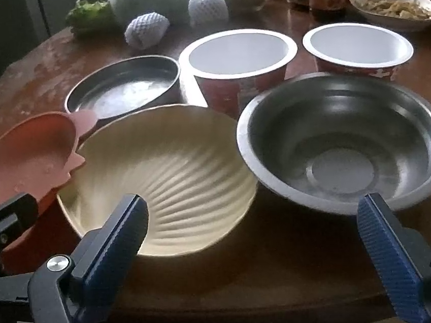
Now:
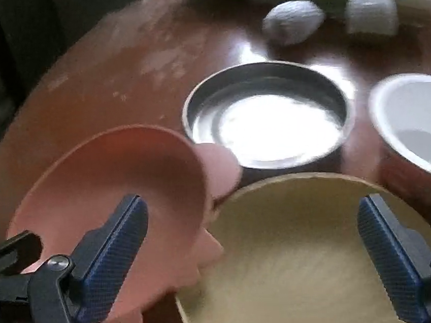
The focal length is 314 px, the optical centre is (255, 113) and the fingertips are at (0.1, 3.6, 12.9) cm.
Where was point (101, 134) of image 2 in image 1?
[10, 130]
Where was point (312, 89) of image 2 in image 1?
[157, 69]
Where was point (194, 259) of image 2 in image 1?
[66, 169]
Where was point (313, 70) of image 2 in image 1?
[156, 56]
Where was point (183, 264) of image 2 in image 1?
[60, 175]
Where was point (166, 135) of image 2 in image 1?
[51, 116]
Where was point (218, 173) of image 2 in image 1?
[82, 123]
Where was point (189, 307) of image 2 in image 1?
[68, 203]
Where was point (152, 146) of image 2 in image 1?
[44, 126]
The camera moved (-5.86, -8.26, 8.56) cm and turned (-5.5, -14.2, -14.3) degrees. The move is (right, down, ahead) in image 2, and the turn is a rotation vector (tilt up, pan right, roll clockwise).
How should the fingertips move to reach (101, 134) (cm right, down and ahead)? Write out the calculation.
In image 1: (10, 130)
Lens distortion: too large to triangulate
Depth ≈ 22.3 cm
Right of the camera ≈ -12.0 cm
Down from the camera ≈ 1.7 cm
From the fingertips = (right, down, depth) - fingertips = (-12.0, 1.7, 22.3) - (0.1, 3.6, 12.9) = (-12.1, -1.9, 9.4) cm
Between the fingers? no
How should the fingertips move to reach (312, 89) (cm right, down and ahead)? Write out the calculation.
In image 1: (157, 69)
Lens distortion: small
With the camera's turn undone = (157, 69) rotated by (5.5, 14.2, 14.3) degrees = (253, 27)
Parallax in y = 27 - 89 = -62 px
Pixels from centre = 27 - 113 = -86 px
Depth = (focal length · move down - pixels from centre · move ahead) / parallax = (314 · (-8.26) - (-86) · 8.56) / (-62) = (-2593.64 - (-736.16)) / (-62) = -1857.48 / (-62) = 30.0 cm
Right of the camera = (x - centre x) · depth / focal length = (312 - 255) · 30.0 / 314 = 5.4 cm
Down from the camera = (y - centre y) · depth / focal length = (89 - 113) · 30.0 / 314 = -2.3 cm
From the fingertips = (right, down, depth) - fingertips = (5.4, -2.3, 30.0) - (0.1, 3.6, 12.9) = (5.3, -5.9, 17.1) cm
Between the fingers? no
